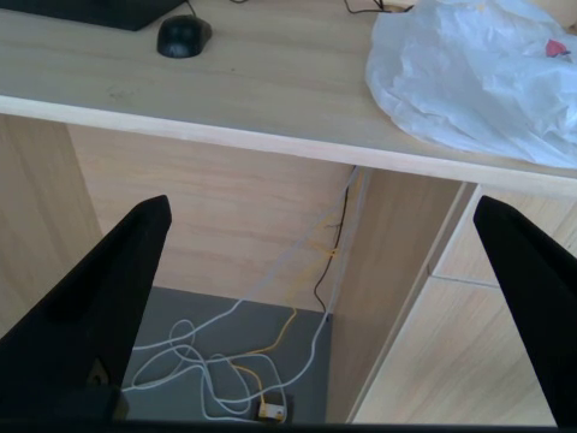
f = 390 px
camera to the spot at pixel (445,188) distance pls
Report lengths in inches.
17 inches.

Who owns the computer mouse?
Can't tell from the photo

Guess how far the spot at pixel (142,179) is from the lens. Report lengths in inches.
40 inches.

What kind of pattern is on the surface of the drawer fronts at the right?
Light wood grain

please estimate depth for the spot at pixel (255,182)
Report lengths in inches.
38 inches.

How far does the camera sit from the bag located at (513,72) (inches)?
11 inches.

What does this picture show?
A robot gripper's two black fingers are in front of a desk that has a computer mouse and a white plastic bag on top, with tangled cables on the floor underneath.

